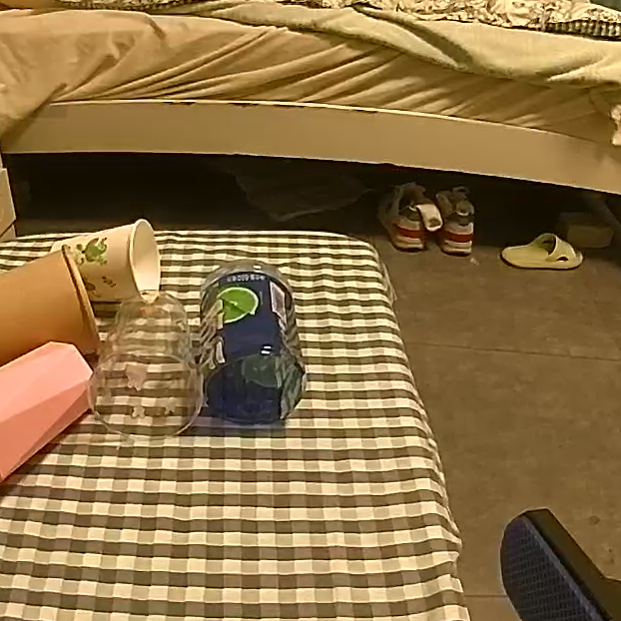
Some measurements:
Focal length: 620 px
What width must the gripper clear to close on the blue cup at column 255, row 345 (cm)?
Looks like 6.5 cm.
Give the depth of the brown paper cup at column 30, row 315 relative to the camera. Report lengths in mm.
The brown paper cup at column 30, row 315 sits about 414 mm away.
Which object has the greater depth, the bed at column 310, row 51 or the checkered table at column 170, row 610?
the bed
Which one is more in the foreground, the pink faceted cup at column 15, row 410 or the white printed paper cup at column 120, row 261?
The closer one is the pink faceted cup.
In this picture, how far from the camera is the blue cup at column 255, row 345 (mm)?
Roughly 392 mm.
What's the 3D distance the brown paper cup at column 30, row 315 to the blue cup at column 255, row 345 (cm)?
roughly 16.0 cm
